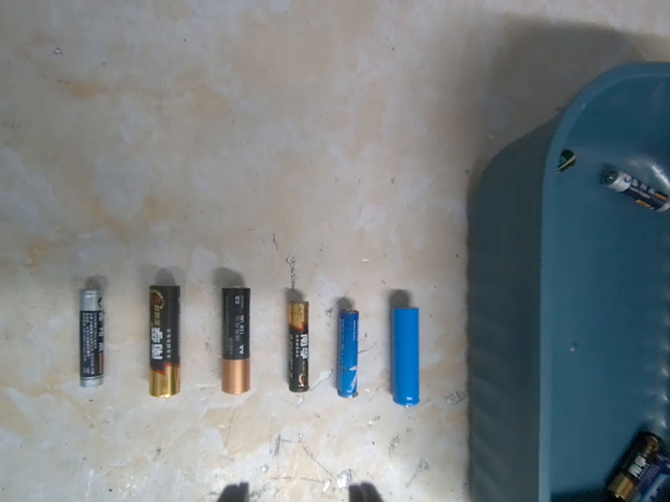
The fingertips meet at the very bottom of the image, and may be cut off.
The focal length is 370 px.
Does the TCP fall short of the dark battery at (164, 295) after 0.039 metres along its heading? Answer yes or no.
yes

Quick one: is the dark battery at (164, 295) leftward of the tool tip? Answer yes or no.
yes

